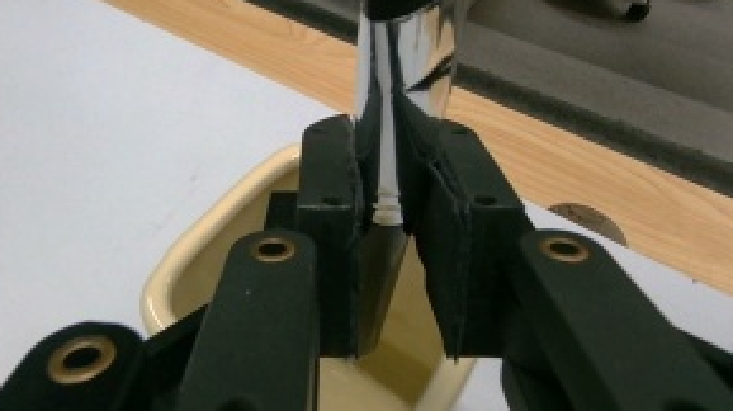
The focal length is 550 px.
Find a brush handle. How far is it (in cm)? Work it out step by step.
Position in the image: (407, 46)
Endpoints: (358, 80), (447, 99)
Apparent span = sqrt((447 - 358)^2 + (99 - 80)^2) = 91 px
Real span ≈ 1.5 cm
Distance = focal length * real span / apparent span = 550 * 1.5 / 91 = 9.1 cm
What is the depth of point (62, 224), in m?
0.28
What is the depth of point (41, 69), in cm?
38.0
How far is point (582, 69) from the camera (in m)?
1.49
